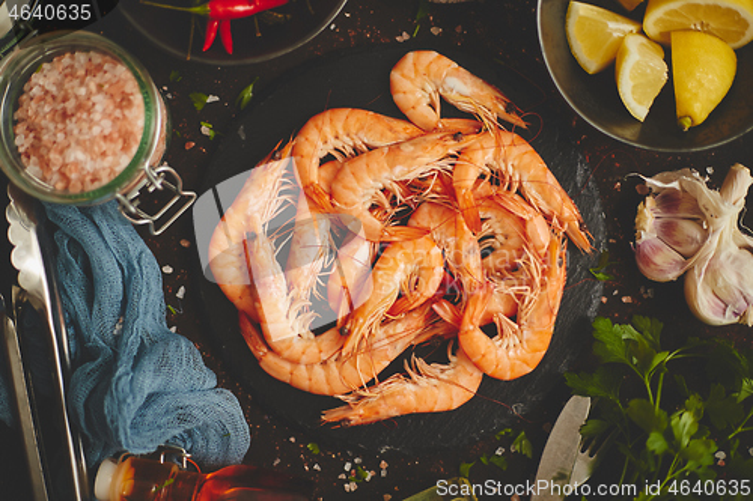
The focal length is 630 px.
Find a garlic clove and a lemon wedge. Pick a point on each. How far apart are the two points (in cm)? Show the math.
Garlic clove: pixel (658, 259), depth ≈ 38.2 cm
Lemon wedge: pixel (699, 74), depth ≈ 34.4 cm
Difference in the image plane ≈ 10.2 cm
Depth difference = 38.2 - 34.4 = 3.8 cm
Straight-line distance = √(difference in the image plane² + depth difference²) = √(10.2² + 3.8²) = 10.9 cm
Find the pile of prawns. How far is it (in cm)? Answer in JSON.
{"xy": [402, 247], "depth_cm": 36.9}
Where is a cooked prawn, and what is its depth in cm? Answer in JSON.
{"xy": [342, 364], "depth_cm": 37.6}
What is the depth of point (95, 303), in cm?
36.6
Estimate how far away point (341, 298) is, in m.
0.375
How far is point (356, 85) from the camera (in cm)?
38.4
